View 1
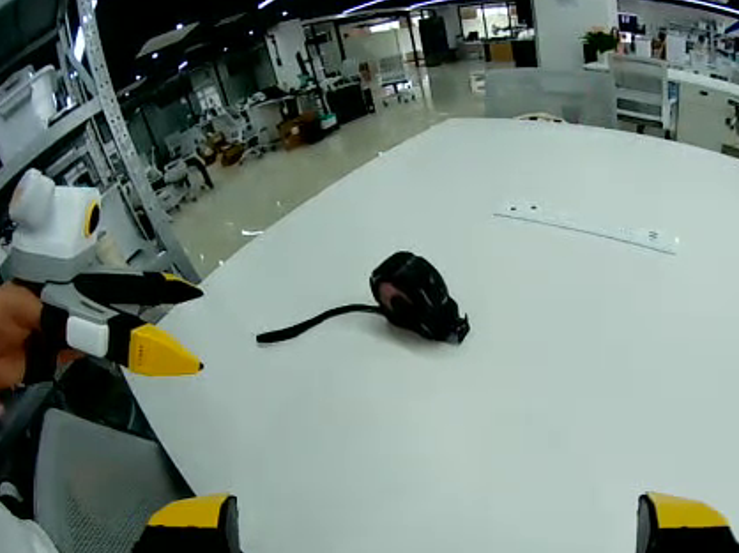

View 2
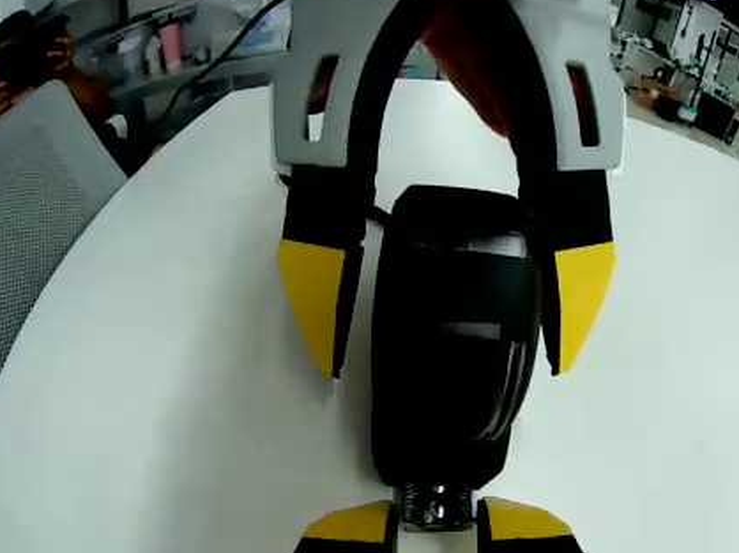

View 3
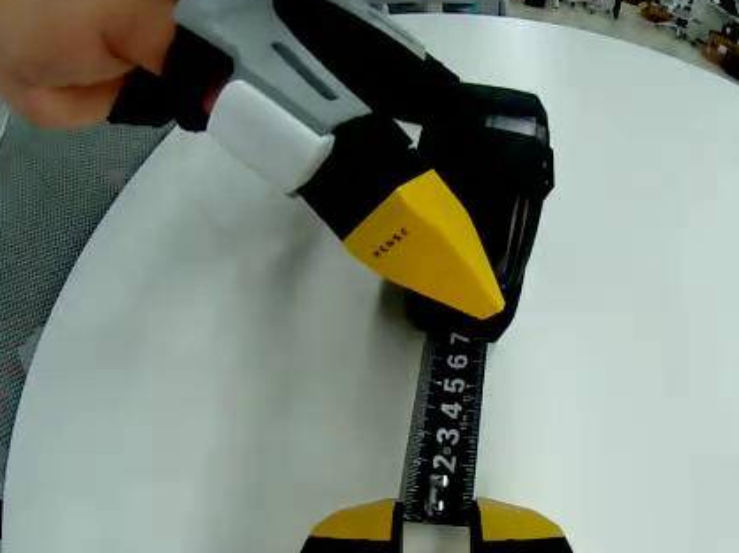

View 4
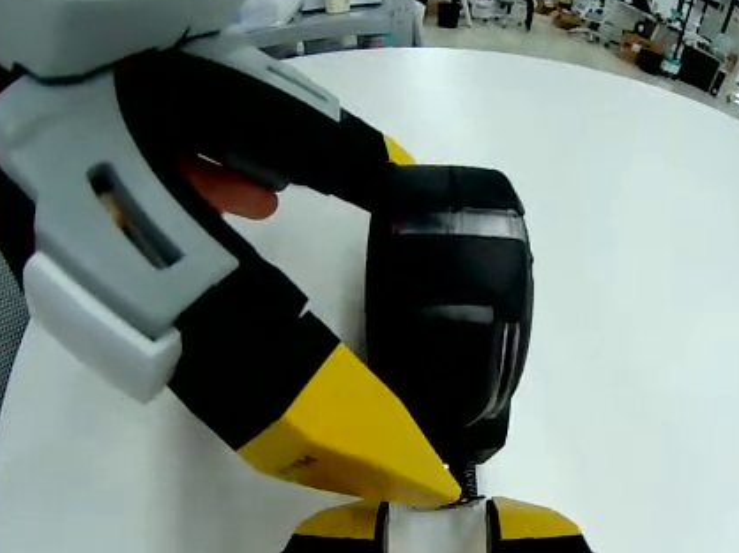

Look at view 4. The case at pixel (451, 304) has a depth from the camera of 7.7 centimetres.
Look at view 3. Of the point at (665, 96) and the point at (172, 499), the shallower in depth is the point at (172, 499).
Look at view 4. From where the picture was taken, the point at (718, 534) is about 7.7 centimetres away.
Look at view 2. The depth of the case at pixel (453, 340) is 8.5 centimetres.
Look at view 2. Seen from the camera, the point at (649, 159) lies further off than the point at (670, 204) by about 7.0 centimetres.
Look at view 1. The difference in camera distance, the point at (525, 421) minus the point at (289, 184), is -324.6 centimetres.
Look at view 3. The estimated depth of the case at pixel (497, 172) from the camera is 10.5 centimetres.
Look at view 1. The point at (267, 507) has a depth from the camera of 28.6 centimetres.
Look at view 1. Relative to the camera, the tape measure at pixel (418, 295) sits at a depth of 36.4 centimetres.
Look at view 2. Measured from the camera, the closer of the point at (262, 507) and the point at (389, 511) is the point at (389, 511).
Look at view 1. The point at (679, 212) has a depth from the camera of 45.7 centimetres.
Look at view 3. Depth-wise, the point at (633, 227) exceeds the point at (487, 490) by 6.0 centimetres.
